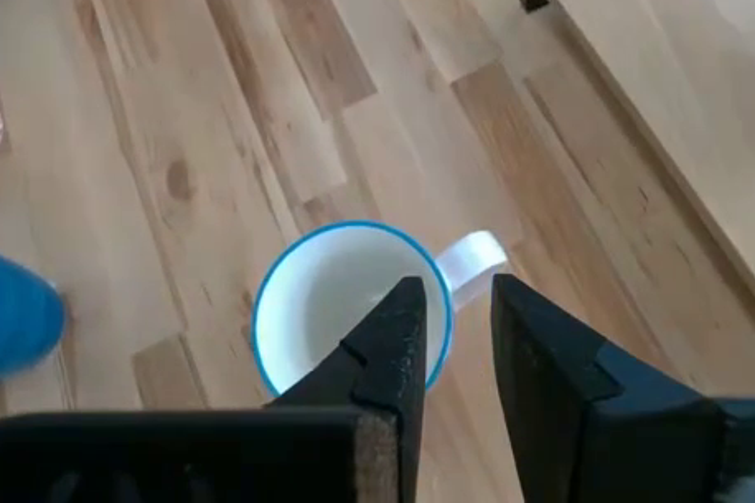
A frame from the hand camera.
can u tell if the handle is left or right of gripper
right
